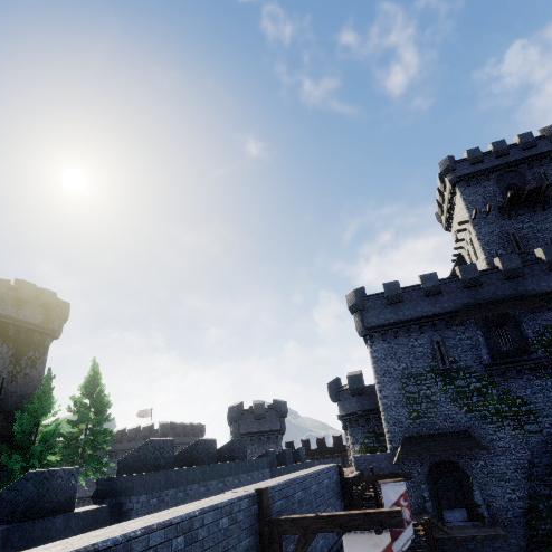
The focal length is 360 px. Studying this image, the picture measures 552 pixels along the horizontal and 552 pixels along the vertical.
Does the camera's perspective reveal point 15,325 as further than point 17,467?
Yes

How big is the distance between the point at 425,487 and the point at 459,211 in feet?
92.7

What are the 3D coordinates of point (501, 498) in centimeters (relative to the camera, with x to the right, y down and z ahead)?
(1458, 1442, 2191)

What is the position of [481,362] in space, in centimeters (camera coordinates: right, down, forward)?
(1518, 642, 2538)

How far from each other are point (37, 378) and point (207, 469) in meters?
28.7

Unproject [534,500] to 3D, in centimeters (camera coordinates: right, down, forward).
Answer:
(1623, 1405, 2112)

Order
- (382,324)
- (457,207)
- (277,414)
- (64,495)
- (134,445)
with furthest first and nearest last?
1. (134,445)
2. (277,414)
3. (457,207)
4. (382,324)
5. (64,495)

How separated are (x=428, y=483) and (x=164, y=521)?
24.9 metres

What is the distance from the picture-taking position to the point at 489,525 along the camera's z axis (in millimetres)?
21100

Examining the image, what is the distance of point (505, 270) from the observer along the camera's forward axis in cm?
2642

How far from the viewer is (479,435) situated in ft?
77.6

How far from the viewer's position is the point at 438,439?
79.5 ft

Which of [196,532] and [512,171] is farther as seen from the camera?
[512,171]

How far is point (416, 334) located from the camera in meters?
27.8

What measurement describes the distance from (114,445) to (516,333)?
55.6m

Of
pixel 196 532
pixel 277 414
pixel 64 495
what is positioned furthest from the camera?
pixel 277 414

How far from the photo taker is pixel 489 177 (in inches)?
1442

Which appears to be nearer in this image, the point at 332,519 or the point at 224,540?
the point at 224,540

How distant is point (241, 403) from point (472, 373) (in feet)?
86.2

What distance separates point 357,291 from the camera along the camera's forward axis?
30.2m

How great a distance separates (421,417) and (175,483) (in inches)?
788

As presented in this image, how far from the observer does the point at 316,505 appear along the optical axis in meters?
12.7

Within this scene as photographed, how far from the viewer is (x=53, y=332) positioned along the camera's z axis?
3640 centimetres
